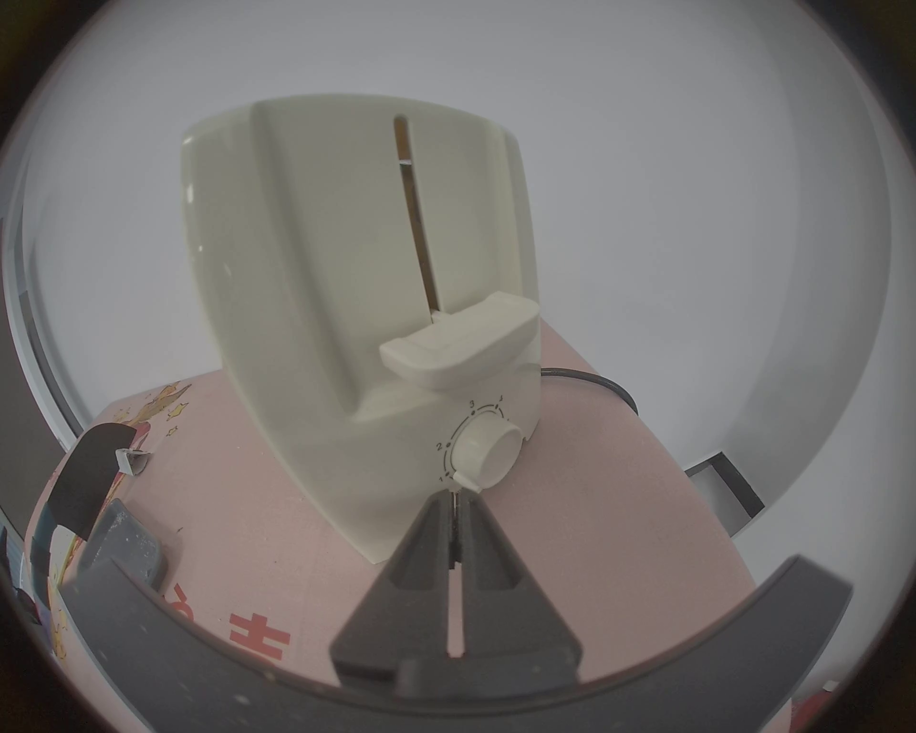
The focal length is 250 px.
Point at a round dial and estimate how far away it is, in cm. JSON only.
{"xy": [488, 446], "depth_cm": 8.4}
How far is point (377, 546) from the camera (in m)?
0.09
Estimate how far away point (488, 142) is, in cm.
6.8
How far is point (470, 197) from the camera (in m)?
0.07
